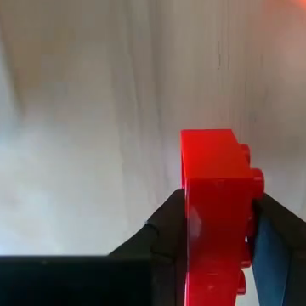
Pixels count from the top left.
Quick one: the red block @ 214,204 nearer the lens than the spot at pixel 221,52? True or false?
true

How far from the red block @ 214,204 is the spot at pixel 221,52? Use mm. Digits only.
64

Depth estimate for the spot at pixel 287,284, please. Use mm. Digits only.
61

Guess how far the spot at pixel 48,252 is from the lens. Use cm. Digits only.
17.6

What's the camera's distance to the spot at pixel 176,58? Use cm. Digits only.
11.4

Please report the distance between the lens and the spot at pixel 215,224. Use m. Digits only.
0.080

